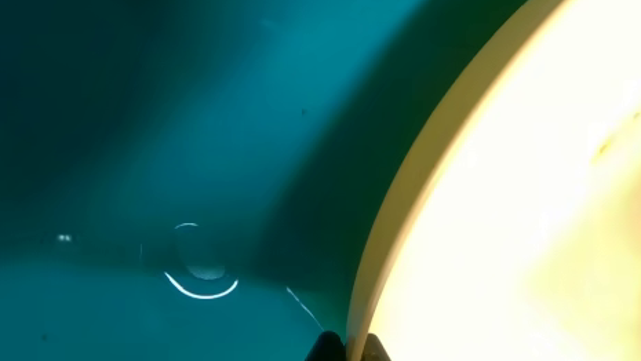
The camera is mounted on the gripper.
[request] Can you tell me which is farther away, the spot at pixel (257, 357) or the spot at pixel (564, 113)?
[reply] spot at pixel (257, 357)
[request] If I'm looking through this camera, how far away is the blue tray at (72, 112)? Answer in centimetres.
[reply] 8
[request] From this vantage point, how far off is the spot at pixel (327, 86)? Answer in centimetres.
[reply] 9
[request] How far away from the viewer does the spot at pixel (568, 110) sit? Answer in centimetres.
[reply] 9
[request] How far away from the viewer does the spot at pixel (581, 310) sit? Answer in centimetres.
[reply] 12
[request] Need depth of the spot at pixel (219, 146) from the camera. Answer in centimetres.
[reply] 9
